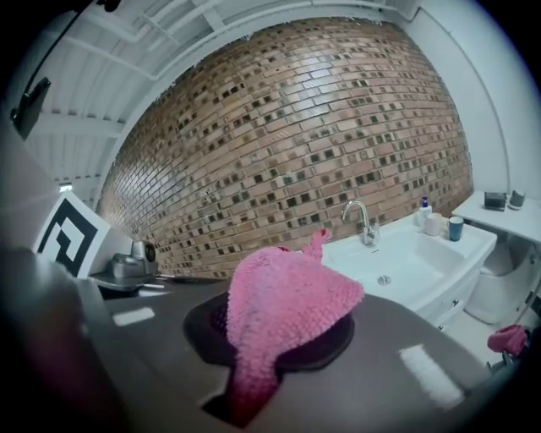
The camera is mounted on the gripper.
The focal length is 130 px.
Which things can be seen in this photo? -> A pink cloth, a white sink, a faucet, cups, a bottle, a black-and-white square marker and a brick-patterned wall.
Is the spot at pixel [211, 218] in excess of 200 centimetres from the lens? (Y/N) -> N.
Range to the faucet at [370, 236]? Round it. -> 54 centimetres.
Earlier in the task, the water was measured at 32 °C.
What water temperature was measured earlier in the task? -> The water was measured at 32 °C.
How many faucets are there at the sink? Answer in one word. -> One
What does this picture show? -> A fisheye view shows a fuzzy pink cloth over a dark surface, with a white sink and a brick-patterned wall behind it.
